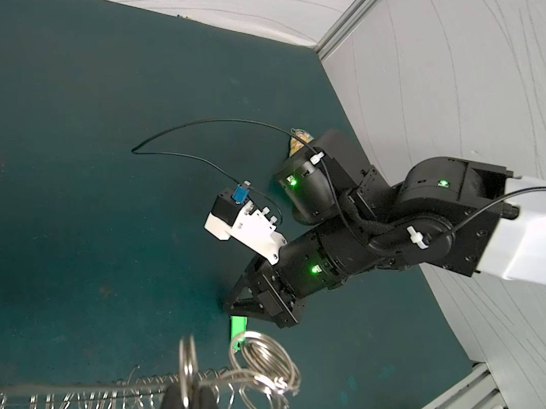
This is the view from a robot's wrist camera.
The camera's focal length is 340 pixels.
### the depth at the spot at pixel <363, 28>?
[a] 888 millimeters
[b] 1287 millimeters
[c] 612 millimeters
[a]

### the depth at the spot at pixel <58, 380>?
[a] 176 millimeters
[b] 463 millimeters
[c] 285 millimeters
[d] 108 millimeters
[c]

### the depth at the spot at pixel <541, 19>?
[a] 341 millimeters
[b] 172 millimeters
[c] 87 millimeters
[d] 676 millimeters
[d]

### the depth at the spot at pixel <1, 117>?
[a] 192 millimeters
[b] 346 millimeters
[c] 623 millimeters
[b]

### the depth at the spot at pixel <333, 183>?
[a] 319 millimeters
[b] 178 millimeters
[a]

